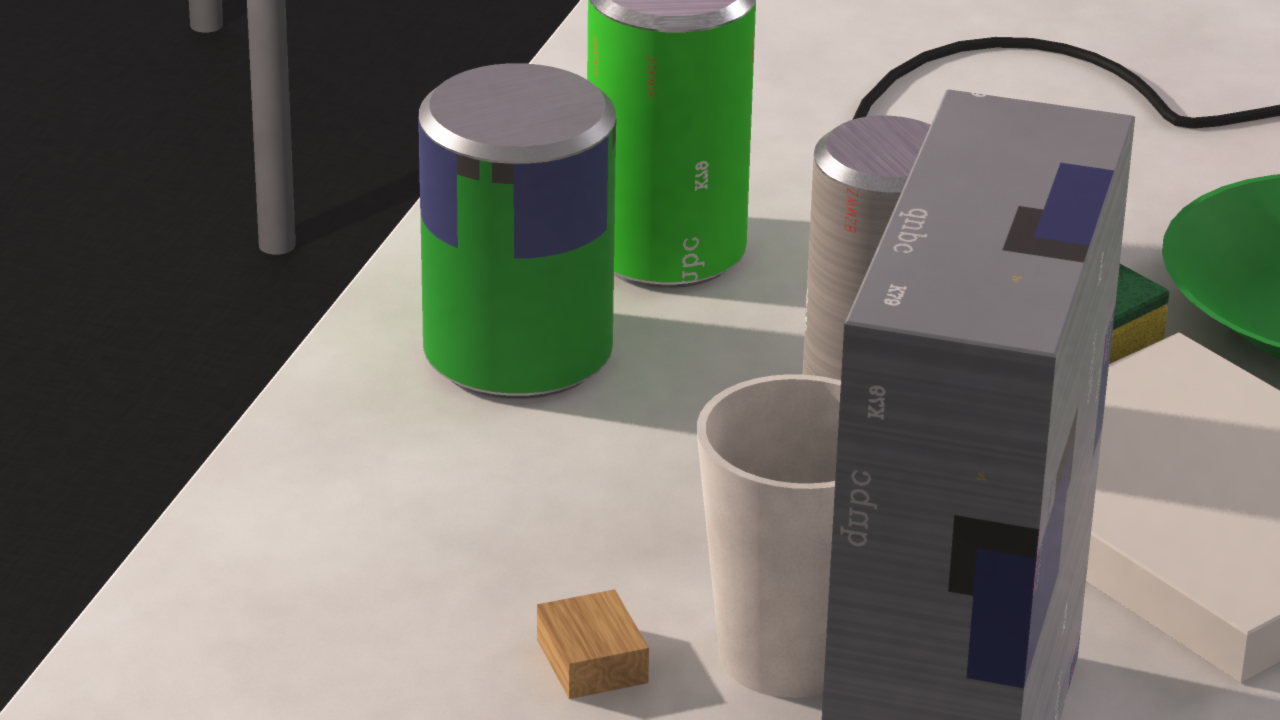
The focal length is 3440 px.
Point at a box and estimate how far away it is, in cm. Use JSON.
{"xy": [976, 418], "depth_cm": 97.1}
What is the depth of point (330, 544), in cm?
123.6
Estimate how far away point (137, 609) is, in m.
1.20
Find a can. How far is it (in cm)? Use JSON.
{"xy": [517, 229], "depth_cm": 127.4}
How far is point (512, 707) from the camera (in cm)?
115.8
